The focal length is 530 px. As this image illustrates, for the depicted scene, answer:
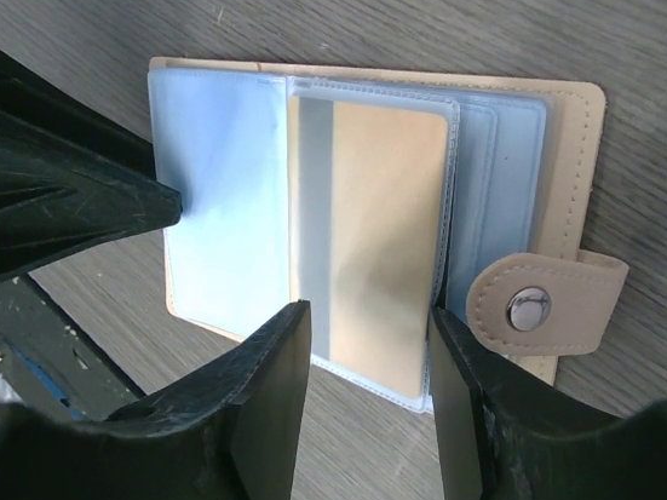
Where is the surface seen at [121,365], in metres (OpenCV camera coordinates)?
(-0.112, 0.061, 0.287)

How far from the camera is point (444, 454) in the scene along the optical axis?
109 millimetres

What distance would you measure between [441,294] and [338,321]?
0.039m

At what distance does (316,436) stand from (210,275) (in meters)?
0.077

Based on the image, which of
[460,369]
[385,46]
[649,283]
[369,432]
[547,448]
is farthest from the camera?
[369,432]

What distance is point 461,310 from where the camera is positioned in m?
0.147

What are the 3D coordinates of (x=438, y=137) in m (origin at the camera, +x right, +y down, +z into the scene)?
(0.028, -0.029, 0.136)

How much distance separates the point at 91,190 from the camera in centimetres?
17.5

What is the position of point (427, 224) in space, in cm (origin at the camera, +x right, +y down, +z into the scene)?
(2.6, -0.7, 14.4)

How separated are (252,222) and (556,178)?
0.332 feet

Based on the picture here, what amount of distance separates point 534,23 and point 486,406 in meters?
0.093

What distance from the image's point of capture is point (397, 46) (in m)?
0.143

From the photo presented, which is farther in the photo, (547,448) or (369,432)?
(369,432)

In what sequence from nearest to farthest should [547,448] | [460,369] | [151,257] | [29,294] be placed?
[547,448]
[460,369]
[151,257]
[29,294]

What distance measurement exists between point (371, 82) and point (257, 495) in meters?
0.109

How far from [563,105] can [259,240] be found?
0.349ft

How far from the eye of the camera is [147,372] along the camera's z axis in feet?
0.901

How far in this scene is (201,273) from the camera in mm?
208

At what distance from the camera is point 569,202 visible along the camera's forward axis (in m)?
0.125

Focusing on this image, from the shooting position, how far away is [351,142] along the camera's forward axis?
0.497ft

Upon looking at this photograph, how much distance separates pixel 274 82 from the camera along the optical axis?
16.4 cm

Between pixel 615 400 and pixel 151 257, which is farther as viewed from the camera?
pixel 151 257

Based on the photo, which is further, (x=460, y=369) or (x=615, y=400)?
(x=615, y=400)
